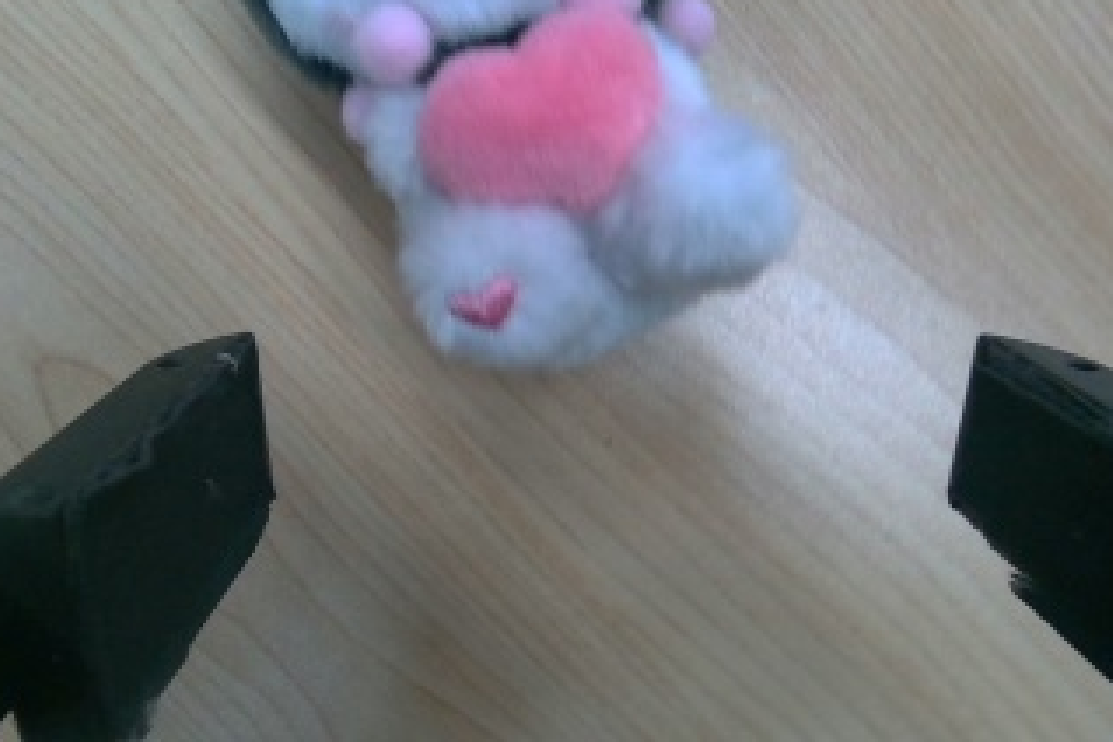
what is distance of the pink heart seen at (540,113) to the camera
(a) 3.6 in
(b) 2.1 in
(a) 3.6 in
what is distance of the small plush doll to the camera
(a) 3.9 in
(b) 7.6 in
(a) 3.9 in
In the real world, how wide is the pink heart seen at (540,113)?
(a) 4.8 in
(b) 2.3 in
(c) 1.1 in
(c) 1.1 in
